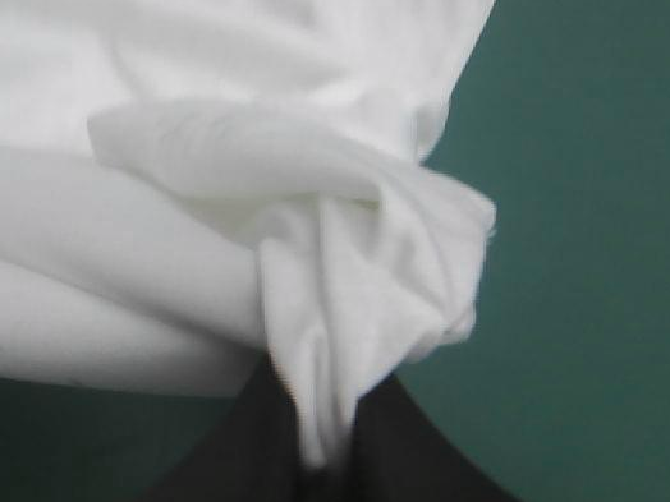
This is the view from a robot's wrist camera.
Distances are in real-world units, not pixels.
direct distance the point at (625, 193)–the point at (441, 130): 91 mm
the point at (353, 385) or the point at (441, 130) in front: the point at (353, 385)
the point at (434, 459) vs the point at (625, 193) farther: the point at (625, 193)
camera range to the point at (469, 465): 79 mm
the point at (469, 465) to the point at (434, 459) straight line: 4 mm
the point at (569, 440) depth estimate: 290 mm
sensor-to-point at (425, 404) distance: 284 mm
